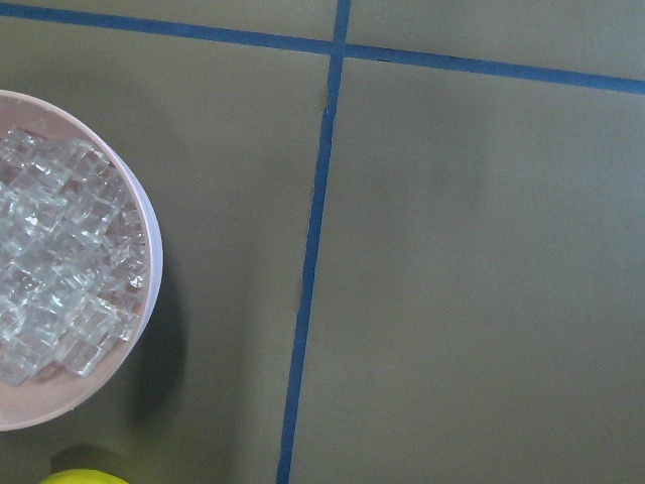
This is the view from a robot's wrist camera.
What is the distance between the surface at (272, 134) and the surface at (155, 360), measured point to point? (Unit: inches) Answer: around 7.9in
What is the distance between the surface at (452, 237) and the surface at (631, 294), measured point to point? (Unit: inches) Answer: around 5.8in
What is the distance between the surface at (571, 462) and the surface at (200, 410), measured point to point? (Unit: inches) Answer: around 11.8in
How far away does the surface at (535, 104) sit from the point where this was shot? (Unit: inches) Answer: around 14.2in
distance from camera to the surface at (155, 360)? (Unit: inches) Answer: around 14.6in
